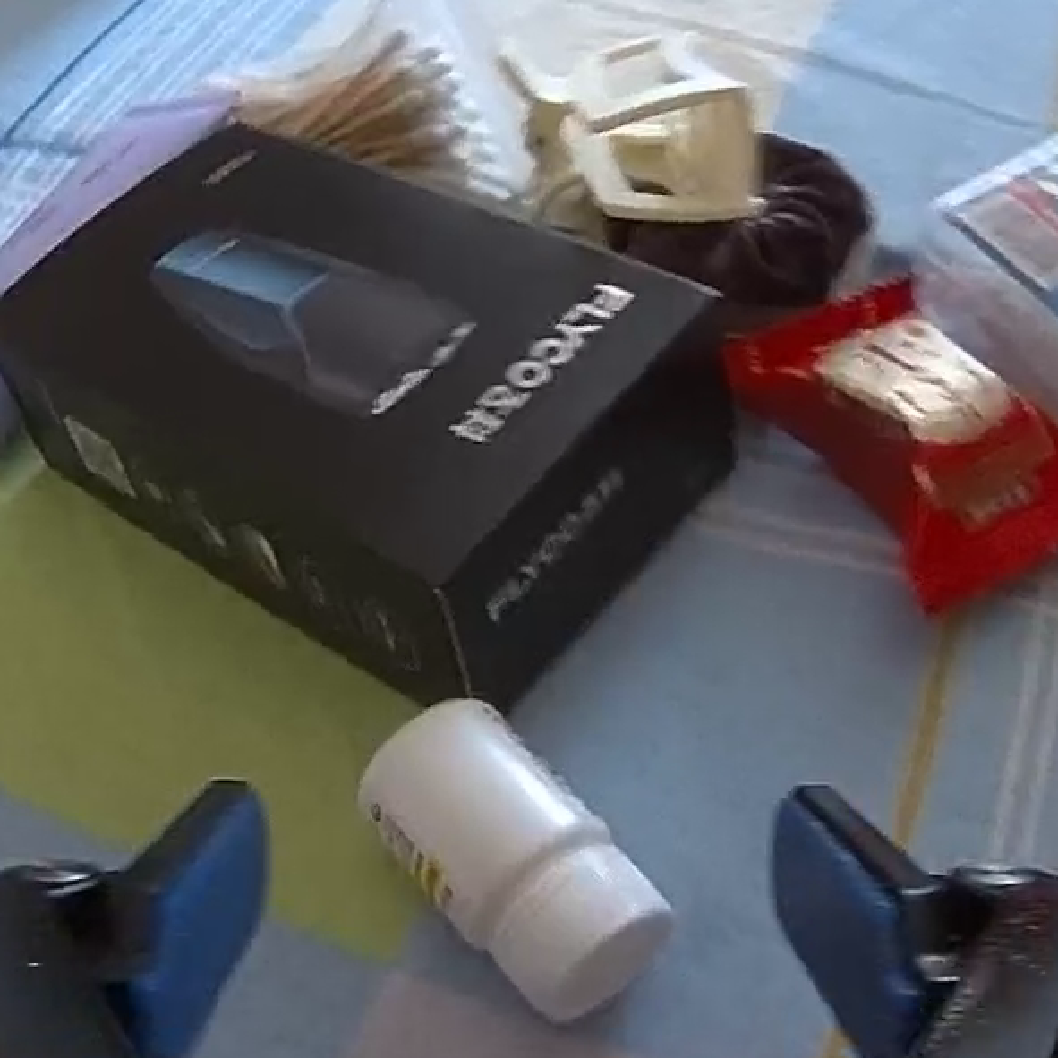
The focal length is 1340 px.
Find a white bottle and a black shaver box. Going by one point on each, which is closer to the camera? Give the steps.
White bottle: at (534, 879), depth ≈ 18.6 cm
Black shaver box: at (414, 419), depth ≈ 22.1 cm
Compare the depths: 18.6 < 22.1
Closer: white bottle
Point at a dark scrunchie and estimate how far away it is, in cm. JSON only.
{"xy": [772, 265], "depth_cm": 26.1}
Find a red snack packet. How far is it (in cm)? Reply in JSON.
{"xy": [1001, 500], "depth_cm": 22.9}
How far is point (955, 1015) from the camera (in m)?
0.075
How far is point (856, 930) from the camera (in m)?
0.101
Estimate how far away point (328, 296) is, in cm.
24.4
